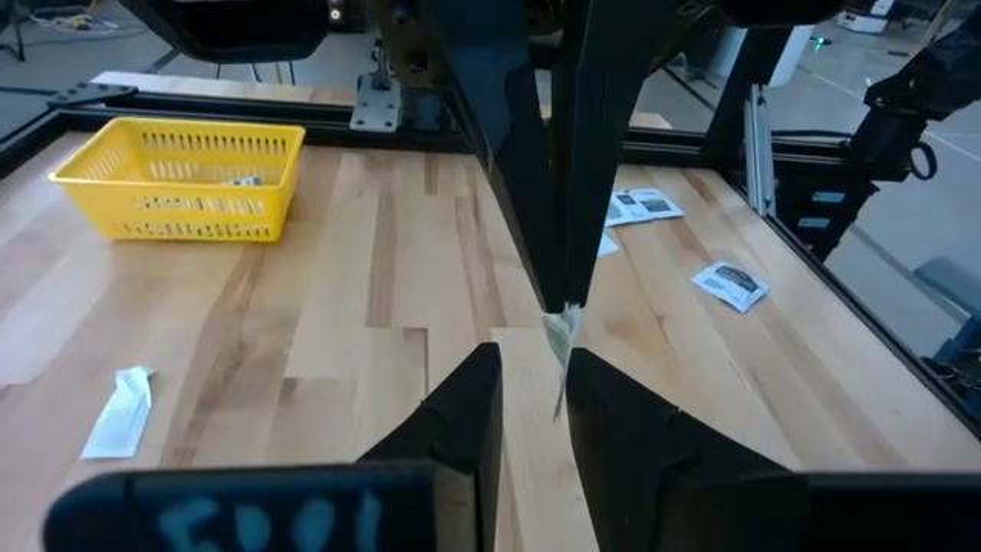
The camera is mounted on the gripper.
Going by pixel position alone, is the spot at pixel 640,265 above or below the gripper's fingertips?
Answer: Above.
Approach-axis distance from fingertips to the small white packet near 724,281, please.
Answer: 30.9 cm.
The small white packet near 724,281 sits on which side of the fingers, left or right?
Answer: Right.
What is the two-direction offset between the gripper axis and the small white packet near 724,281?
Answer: Right: 18.8 cm, down: 9.2 cm.
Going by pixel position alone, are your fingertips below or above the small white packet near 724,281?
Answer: Below.
